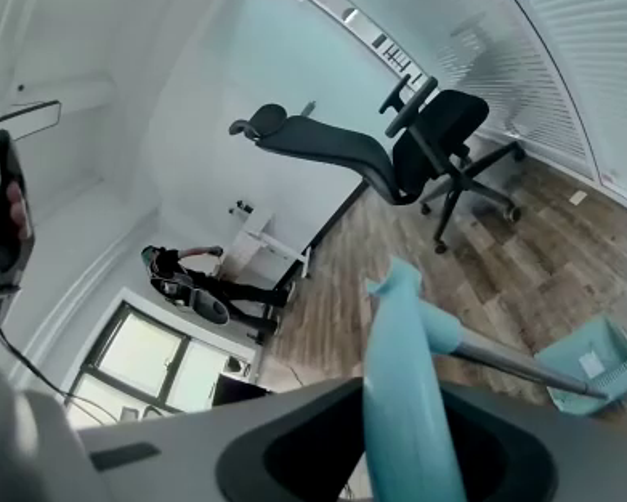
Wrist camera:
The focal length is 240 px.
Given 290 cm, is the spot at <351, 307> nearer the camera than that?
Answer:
Yes.
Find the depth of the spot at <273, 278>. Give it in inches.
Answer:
~143.5 in.
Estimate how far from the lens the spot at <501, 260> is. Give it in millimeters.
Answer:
~746 mm.
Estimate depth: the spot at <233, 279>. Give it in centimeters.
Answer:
~297.8 cm.
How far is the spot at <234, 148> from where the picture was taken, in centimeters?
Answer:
~269.5 cm.
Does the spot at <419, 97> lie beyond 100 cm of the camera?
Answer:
No.
